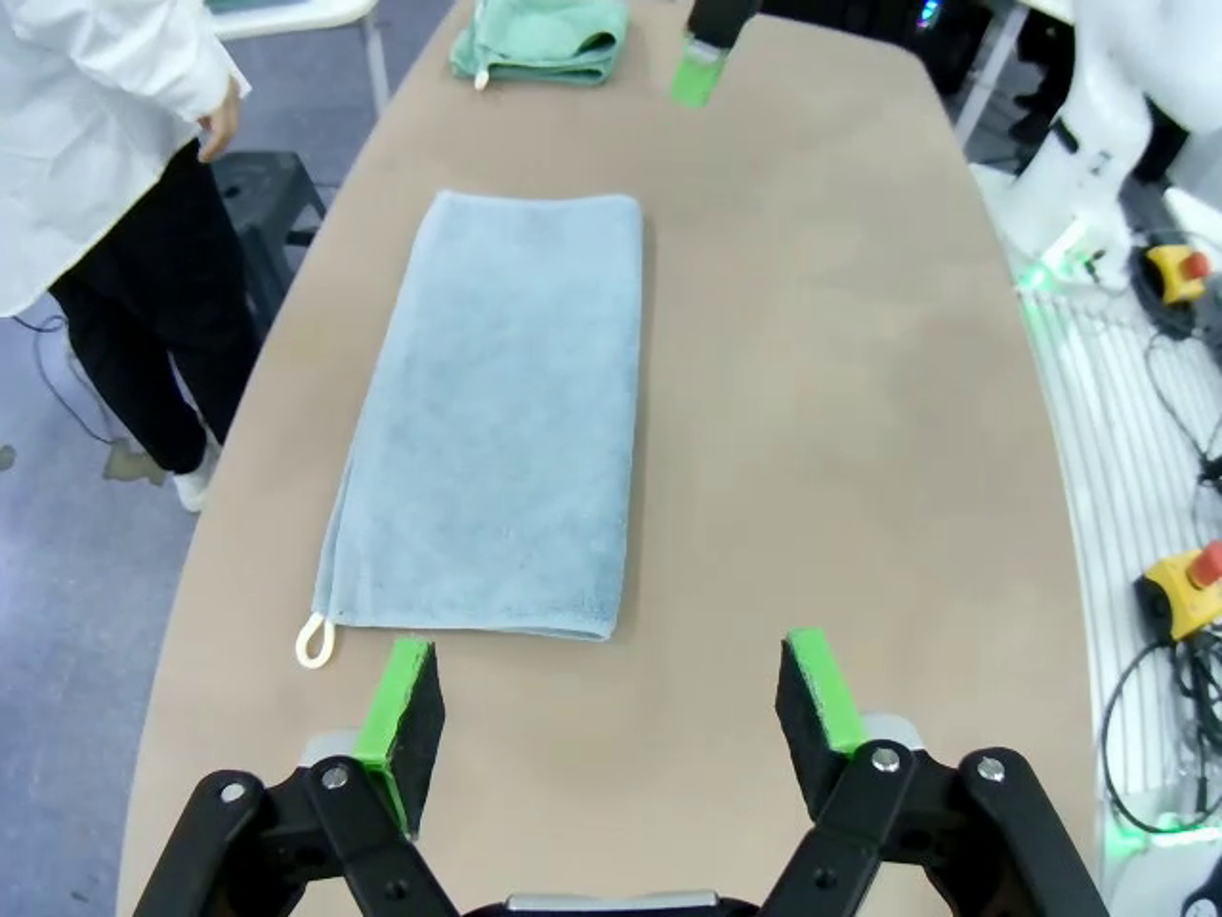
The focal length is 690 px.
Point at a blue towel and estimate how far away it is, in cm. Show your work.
Position in the image: (501, 423)
Edges: (357, 422), (634, 445)
Size in the image = √((634 - 357)² + (445 - 422)²) = 278 px
Physical size ≈ 18.0 cm
Depth = focal length · physical size / size in the image = 690 · 18.0 / 278 = 44.7 cm
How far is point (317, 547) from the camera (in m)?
0.389
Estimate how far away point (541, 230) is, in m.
0.515
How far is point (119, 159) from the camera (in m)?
0.529
